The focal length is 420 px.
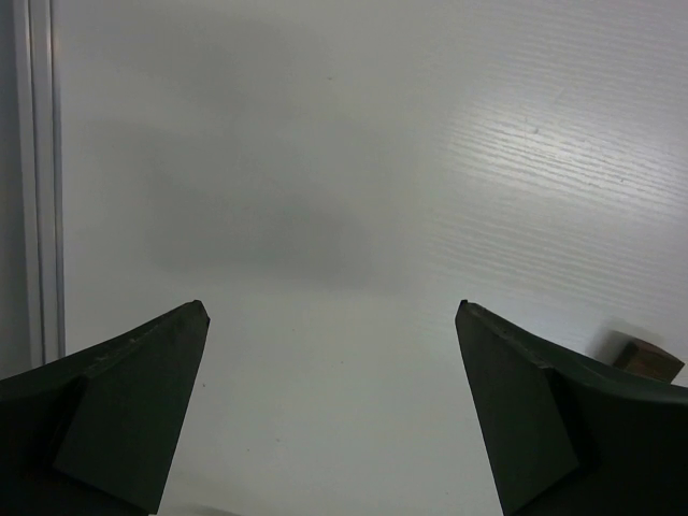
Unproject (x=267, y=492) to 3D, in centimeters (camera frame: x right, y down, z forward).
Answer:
(-6.5, 18.8, 33.5)

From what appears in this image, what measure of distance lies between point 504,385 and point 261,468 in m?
0.281

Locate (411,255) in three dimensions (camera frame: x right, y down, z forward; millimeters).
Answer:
(39, -2, 261)

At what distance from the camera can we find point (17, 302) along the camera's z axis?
323 mm

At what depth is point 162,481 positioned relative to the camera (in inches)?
4.49

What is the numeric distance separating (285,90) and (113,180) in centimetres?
12.5

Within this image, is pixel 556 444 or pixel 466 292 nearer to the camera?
pixel 556 444

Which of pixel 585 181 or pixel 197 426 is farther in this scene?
pixel 197 426

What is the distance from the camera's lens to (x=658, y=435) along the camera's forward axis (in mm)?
53

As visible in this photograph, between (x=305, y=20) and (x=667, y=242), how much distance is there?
0.240 meters

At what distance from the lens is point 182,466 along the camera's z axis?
0.335 m

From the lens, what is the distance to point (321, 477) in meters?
0.324

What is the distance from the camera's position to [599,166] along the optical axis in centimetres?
23.3

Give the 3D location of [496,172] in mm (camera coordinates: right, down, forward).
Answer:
(85, -49, 240)

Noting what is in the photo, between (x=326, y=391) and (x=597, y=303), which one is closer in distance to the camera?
(x=597, y=303)

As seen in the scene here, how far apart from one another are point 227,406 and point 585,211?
27.4 centimetres

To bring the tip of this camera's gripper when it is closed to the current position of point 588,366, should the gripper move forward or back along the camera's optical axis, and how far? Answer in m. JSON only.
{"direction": "back", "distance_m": 0.063}

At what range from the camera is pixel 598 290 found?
0.255 meters

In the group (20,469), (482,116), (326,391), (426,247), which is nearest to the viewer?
(20,469)

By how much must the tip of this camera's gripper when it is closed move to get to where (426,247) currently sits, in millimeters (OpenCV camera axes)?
(55, -25, 109)

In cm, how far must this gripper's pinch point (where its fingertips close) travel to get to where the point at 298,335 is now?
14.4

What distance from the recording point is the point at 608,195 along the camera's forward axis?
0.779 feet

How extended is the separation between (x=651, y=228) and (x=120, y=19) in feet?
1.067

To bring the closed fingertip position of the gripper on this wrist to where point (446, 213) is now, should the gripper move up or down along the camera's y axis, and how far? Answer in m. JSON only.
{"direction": "up", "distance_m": 0.045}

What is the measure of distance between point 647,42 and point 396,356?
225 millimetres

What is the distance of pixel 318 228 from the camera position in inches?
10.29

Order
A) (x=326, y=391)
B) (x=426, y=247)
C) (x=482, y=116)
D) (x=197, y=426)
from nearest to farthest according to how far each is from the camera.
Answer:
(x=482, y=116), (x=426, y=247), (x=326, y=391), (x=197, y=426)
